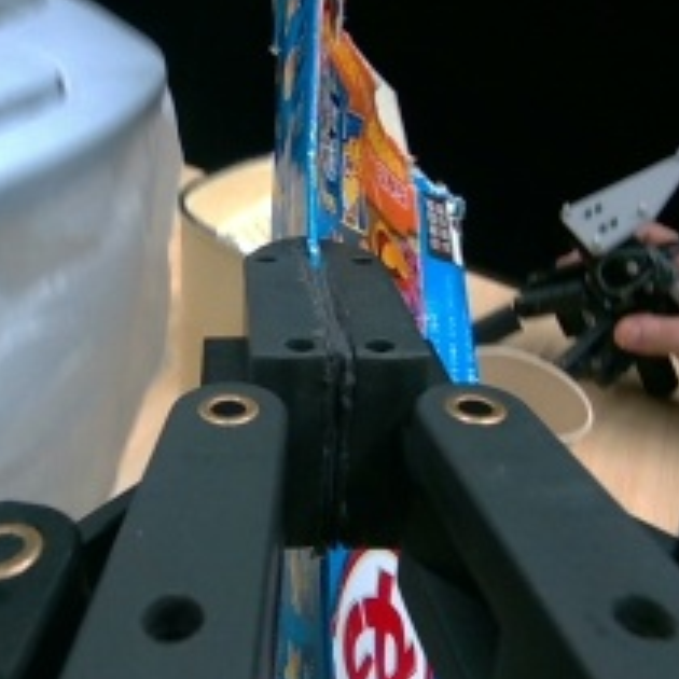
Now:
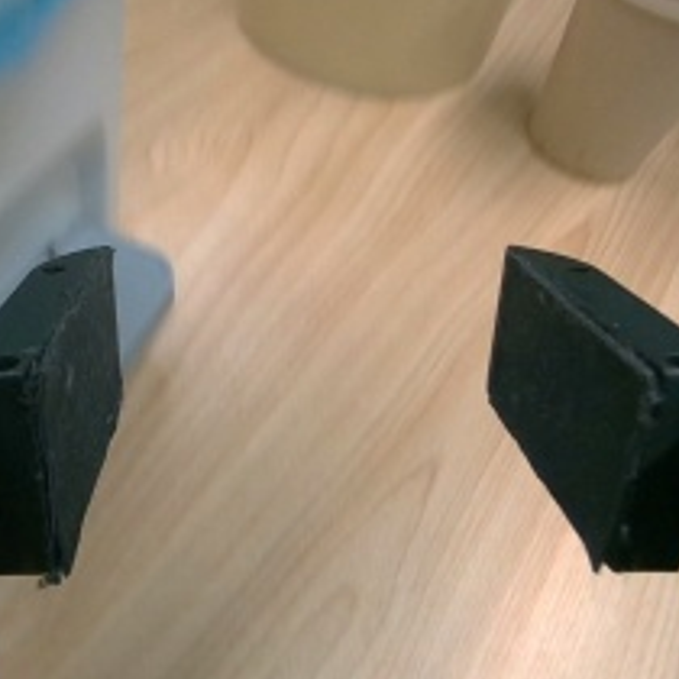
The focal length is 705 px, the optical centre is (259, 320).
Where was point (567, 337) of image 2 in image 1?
on the gripper
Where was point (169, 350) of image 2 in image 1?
out of view
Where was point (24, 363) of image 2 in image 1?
on the gripper
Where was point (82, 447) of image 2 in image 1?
on the gripper
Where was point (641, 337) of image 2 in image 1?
on the gripper
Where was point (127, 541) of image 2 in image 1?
out of view
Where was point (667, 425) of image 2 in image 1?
on the gripper
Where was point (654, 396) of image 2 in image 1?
on the gripper
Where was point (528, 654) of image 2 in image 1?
out of view
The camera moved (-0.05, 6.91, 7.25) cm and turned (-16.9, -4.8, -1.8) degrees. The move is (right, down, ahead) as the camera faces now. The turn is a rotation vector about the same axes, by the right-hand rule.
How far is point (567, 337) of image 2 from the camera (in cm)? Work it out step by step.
In image 1: it moves with the camera, so can't triangulate
Estimated depth ≈ 9.1 cm
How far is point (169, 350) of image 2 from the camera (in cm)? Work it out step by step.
In image 1: out of view, so can't triangulate
Estimated depth ≈ 22.9 cm
